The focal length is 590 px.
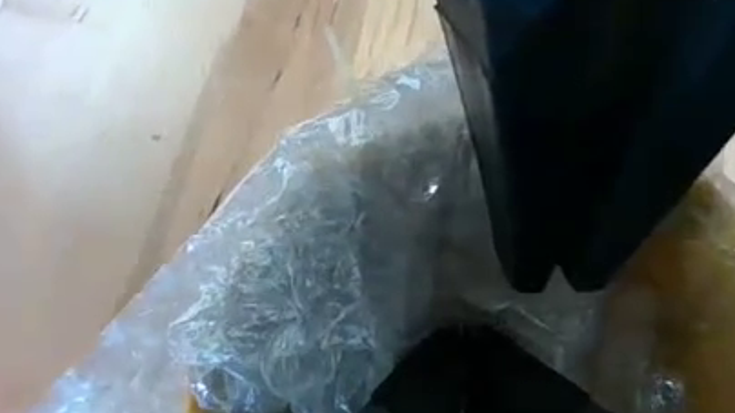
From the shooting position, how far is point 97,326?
7.93 inches

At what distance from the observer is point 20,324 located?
0.202 meters

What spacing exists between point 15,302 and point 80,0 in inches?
5.31

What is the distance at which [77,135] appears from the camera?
235 millimetres

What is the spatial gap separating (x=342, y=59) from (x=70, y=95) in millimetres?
109

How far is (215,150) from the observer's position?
0.758 feet

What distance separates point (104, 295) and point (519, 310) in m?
0.158

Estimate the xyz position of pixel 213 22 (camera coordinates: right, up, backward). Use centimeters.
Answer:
(-6.5, 7.7, -26.0)

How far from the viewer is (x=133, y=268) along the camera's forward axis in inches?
8.27

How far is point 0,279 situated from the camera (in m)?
0.210

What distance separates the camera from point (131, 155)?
0.231 m

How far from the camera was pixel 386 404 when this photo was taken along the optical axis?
2.77 inches

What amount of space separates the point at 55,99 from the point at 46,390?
0.115 m

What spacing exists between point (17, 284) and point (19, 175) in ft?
0.144

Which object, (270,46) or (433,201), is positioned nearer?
(433,201)

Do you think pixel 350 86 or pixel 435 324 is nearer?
pixel 435 324

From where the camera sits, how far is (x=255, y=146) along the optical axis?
9.10 inches

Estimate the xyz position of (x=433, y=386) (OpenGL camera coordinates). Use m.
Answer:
(0.009, -0.024, -0.076)

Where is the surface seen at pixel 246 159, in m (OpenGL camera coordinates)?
(-0.045, 0.018, -0.229)

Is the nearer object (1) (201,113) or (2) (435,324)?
(2) (435,324)

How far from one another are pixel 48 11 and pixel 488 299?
0.802 ft
